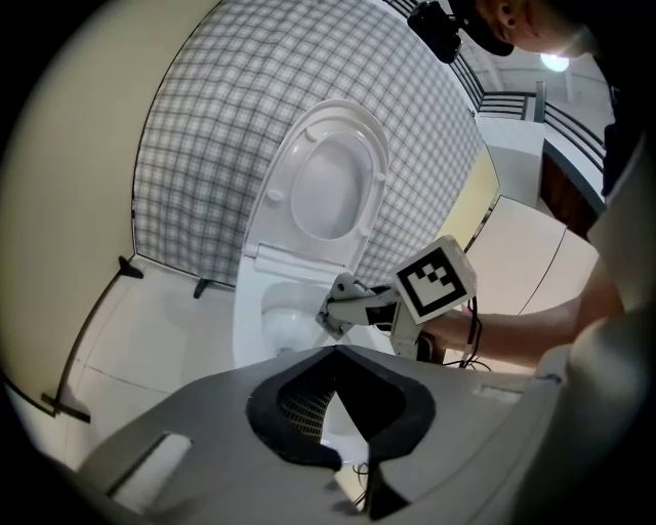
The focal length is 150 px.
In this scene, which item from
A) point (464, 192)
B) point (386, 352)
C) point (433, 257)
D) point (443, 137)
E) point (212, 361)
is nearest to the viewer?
point (433, 257)

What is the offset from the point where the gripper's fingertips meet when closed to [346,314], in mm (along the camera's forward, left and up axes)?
(100, -15, -17)

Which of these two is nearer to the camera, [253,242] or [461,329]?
[461,329]

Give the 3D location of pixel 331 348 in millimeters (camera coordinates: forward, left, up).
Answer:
(102, -1, -59)

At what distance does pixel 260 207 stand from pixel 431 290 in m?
0.40

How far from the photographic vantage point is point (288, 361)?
0.08 metres

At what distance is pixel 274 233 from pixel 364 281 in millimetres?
822

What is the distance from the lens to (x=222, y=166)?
19.29 inches

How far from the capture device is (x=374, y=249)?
0.96 meters

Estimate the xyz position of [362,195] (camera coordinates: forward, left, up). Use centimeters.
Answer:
(47.7, -10.4, 22.6)

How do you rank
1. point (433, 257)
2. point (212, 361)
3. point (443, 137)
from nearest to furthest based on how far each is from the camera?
point (433, 257) < point (212, 361) < point (443, 137)

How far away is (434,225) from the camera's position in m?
1.04

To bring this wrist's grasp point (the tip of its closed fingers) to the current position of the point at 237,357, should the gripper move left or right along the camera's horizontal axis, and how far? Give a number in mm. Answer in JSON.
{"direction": "left", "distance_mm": 142}

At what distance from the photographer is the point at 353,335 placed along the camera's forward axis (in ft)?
1.32

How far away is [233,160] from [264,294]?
1.840ft

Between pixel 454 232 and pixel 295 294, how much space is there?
148.4 centimetres

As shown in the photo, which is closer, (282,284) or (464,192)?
(282,284)

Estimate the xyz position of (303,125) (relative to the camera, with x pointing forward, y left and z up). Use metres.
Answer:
(0.315, 0.068, 0.355)

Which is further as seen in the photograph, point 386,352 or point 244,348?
point 386,352

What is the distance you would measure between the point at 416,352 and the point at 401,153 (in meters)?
0.88

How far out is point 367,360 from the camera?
83mm

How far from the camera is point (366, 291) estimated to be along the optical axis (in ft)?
0.73

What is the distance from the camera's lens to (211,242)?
624mm

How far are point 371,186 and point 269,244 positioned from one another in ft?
1.19

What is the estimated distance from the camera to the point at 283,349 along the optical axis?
18.12 inches

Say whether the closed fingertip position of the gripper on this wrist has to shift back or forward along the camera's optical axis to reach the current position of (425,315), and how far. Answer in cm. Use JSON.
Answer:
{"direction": "forward", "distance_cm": 2.3}

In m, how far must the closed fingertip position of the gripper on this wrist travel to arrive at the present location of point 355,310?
0.09
